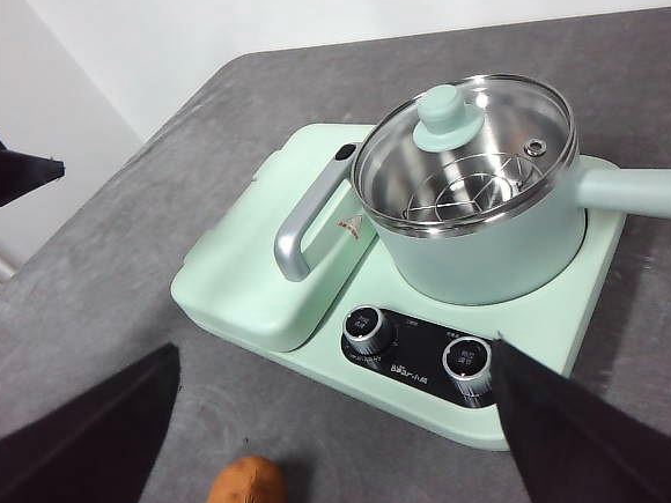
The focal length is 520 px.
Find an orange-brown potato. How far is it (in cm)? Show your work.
Location: (249, 487)
Endpoints: (213, 484), (284, 484)
Size in pixels = 284 − 213 = 71 px
True size ≈ 5.2 cm
Depth = focal length × true size / size in pixels = 520 × 5.2 / 71 = 38.1 cm
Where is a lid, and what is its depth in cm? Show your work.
Location: (465, 155)
Endpoints: (359, 194), (572, 114)
Size in pixels = √((572 − 359)² + (194 − 114)²) = 228 px
True size ≈ 15.3 cm
Depth = focal length × true size / size in pixels = 520 × 15.3 / 228 = 34.9 cm
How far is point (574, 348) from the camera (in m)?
0.34
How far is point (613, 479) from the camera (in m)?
0.08
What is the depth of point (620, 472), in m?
0.07
